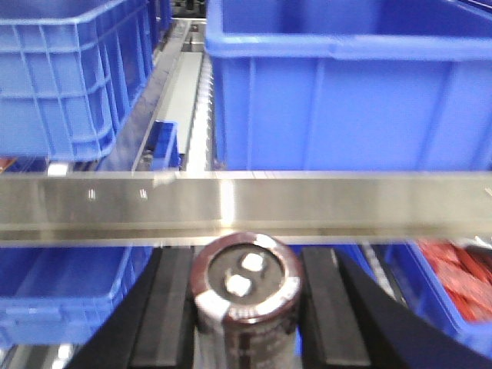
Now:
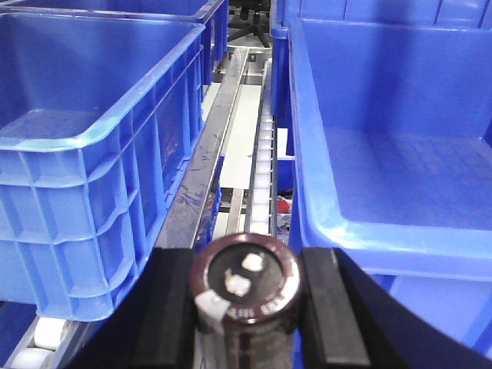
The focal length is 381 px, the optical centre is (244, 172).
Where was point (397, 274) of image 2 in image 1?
[310, 128]
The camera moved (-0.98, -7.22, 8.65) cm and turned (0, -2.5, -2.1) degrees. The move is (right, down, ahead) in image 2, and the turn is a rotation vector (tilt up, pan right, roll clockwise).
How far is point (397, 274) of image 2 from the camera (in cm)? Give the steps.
Match in image 1: (310, 128)
Lens distortion: small
With the camera's turn undone = (310, 128) rotated by (0, 2.5, 2.1) degrees = (329, 130)
Shift in y = 130 - 274 = -144 px
Pixels from centre = 130 - 172 = -42 px
Depth = (focal length × move down - pixels from centre × move ahead) / shift = (381 × (-7.22) - (-42) × 8.65) / (-144) = (-2750.82 - (-363.3)) / (-144) = -2387.52 / (-144) = 16.6 cm
